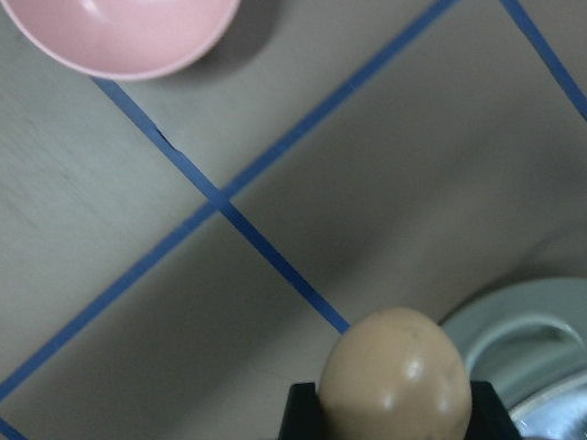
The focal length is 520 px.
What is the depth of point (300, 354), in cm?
39.3
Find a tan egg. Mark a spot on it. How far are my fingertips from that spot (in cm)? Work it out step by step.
Where the fingertips would meet: pixel (388, 412), depth ~ 16.0 cm
Tan egg: pixel (394, 392), depth ~ 13.4 cm
Forward = object depth - fingertip depth = 13.4 - 16.0 = -2.6 cm
Right of the fingertips ~ 0.0 cm
Down from the fingertips ~ -1.5 cm
Total distance = sqrt(forward**2 + right**2 + down**2) = sqrt((-2.6)**2 + 0.0**2 + (-1.5)**2) = 3.0 cm
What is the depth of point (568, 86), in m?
0.37
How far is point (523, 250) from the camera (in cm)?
39.0
